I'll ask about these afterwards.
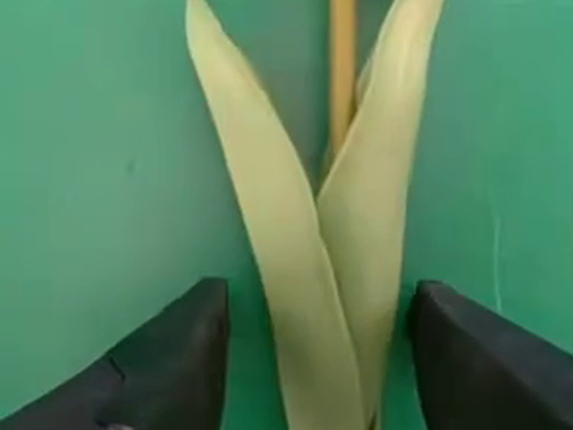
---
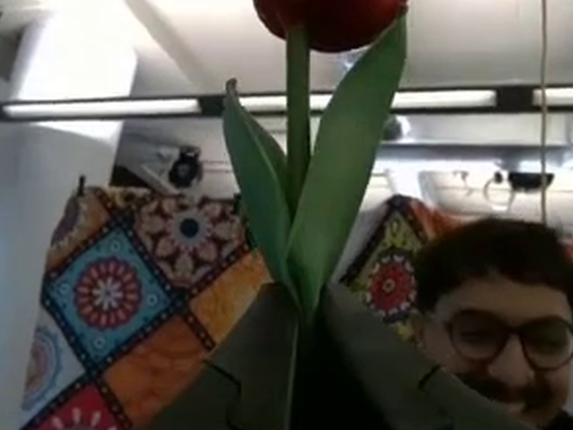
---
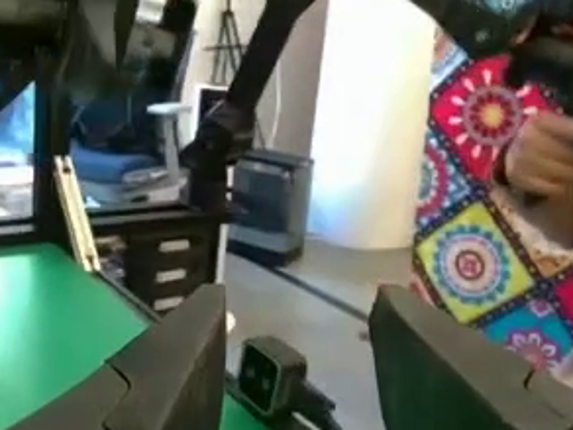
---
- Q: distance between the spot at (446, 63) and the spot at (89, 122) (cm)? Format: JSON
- {"estimate_cm": 160.4}
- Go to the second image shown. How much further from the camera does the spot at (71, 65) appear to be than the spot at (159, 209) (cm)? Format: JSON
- {"estimate_cm": 133.0}
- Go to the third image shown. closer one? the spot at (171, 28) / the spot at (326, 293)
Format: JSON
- {"estimate": "spot at (171, 28)"}
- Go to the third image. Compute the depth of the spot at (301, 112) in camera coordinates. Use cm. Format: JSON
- {"estimate_cm": 372.1}
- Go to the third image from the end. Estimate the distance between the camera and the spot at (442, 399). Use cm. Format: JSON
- {"estimate_cm": 8.7}
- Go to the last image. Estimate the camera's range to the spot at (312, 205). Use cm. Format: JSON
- {"estimate_cm": 369.2}
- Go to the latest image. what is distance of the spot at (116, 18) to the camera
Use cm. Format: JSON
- {"estimate_cm": 26.9}
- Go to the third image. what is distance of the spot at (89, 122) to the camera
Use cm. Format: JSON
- {"estimate_cm": 281.8}
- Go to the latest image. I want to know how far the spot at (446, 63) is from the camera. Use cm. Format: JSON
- {"estimate_cm": 202.9}
